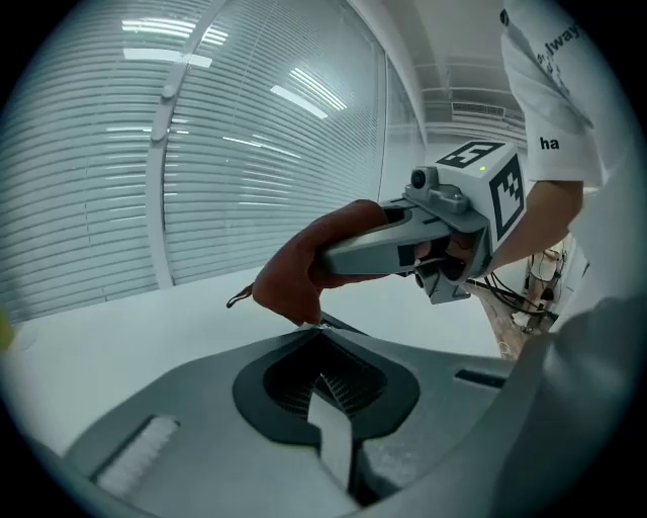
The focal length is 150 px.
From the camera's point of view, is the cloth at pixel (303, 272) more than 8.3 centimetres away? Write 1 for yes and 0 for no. 1
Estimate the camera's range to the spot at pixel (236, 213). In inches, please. Approx. 14.2 inches
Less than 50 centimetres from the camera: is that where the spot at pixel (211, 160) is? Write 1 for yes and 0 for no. 1
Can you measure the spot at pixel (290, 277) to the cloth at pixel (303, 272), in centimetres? Approx. 1.1 centimetres
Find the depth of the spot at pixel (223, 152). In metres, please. Approx. 0.289 metres
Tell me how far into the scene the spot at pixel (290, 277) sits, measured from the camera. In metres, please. Approx. 0.115 metres
